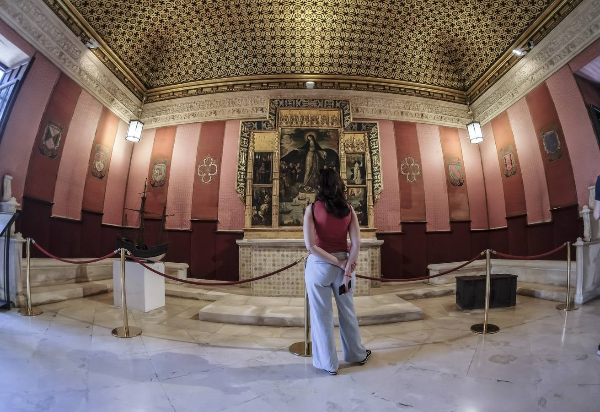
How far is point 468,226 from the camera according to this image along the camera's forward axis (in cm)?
777

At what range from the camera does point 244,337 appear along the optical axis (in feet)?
11.7

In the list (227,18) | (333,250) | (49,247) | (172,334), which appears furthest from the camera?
(227,18)

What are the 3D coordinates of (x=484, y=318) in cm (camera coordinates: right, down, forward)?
(249, 152, 362)

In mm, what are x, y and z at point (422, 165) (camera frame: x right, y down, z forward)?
(3596, -1172, 7859)

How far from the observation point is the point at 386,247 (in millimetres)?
7441

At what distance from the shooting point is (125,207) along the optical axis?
7590 millimetres

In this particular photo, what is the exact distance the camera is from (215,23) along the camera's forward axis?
6668 mm

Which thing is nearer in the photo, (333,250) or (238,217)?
(333,250)

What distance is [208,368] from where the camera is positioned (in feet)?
8.50

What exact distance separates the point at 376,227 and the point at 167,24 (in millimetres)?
7477

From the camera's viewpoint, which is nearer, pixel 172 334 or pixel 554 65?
pixel 172 334

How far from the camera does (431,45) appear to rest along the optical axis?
23.6ft

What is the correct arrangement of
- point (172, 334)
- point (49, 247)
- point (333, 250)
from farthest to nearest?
point (49, 247)
point (172, 334)
point (333, 250)

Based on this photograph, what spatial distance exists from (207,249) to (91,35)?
5.66 meters

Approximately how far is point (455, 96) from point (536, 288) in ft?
19.0

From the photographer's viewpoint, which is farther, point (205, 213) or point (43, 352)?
point (205, 213)

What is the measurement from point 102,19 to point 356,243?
7579 millimetres

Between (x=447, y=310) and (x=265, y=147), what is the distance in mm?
5731

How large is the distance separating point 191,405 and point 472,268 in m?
7.69

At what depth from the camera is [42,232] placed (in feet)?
17.9

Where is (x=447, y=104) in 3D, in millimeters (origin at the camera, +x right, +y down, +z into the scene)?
(4542, -3143, 8289)

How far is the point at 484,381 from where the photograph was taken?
2291 mm
